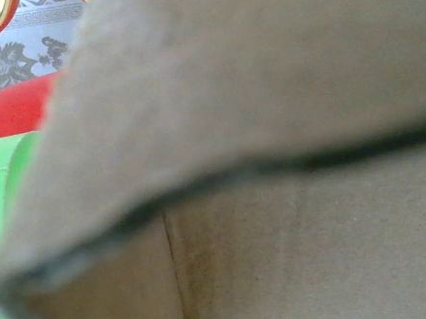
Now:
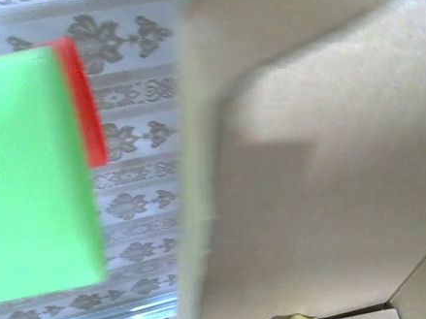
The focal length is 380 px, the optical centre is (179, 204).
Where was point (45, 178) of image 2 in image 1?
out of view
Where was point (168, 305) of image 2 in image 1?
hidden
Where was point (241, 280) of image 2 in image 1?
out of view
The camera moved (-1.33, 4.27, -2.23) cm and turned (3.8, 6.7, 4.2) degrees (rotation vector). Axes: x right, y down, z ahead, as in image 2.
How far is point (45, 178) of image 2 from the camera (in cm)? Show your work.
Same point in image 1: out of view, so can't triangulate
Estimated depth ≈ 10.0 cm
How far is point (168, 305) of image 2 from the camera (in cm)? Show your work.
Same point in image 1: hidden, so can't triangulate
Estimated depth ≈ 89.6 cm
